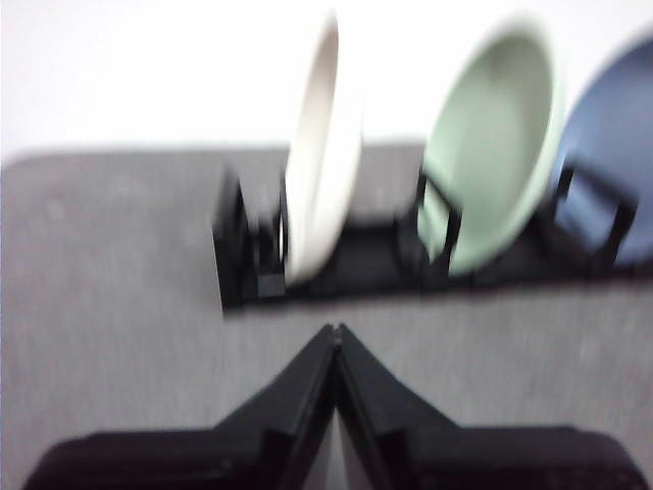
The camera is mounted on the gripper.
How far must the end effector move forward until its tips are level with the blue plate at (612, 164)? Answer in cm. Counting only the direction the gripper points, the blue plate at (612, 164) is ahead of the jaw tips by 34.8 cm.
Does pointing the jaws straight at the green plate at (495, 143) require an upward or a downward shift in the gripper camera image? For the jaws to point directly at the green plate at (495, 143), the camera frame direction is up.
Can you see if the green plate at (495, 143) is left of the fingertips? Nope.
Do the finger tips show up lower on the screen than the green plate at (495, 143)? Yep.
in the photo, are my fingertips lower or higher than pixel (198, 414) The fingertips are higher in the photo.
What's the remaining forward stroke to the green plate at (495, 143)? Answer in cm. Moving straight along its axis, the tool tip reaches the level of the green plate at (495, 143) after 30.1 cm.
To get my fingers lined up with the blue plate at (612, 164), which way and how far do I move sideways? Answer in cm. The sideways correction needed to align the end effector with the blue plate at (612, 164) is 27.7 cm right.
